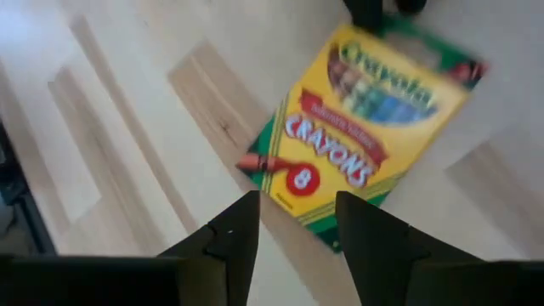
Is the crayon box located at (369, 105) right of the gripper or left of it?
Right.

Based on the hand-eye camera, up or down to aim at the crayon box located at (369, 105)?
It's up.

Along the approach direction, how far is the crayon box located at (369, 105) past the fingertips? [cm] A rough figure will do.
Roughly 5 cm ahead of the tips.

